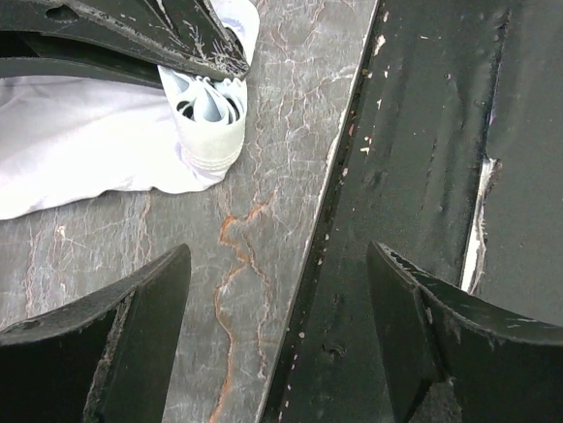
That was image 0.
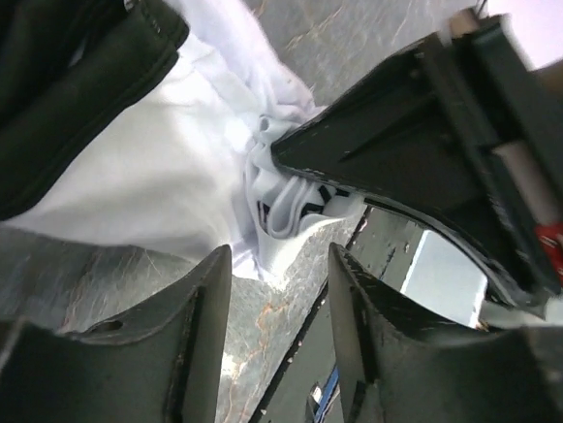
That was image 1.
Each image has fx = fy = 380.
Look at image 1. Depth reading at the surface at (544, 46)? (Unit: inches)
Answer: 21.9
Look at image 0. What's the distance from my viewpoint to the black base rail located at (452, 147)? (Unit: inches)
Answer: 6.8
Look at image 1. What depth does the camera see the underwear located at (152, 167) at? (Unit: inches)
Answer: 5.2
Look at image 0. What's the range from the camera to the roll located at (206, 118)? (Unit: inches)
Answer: 6.1
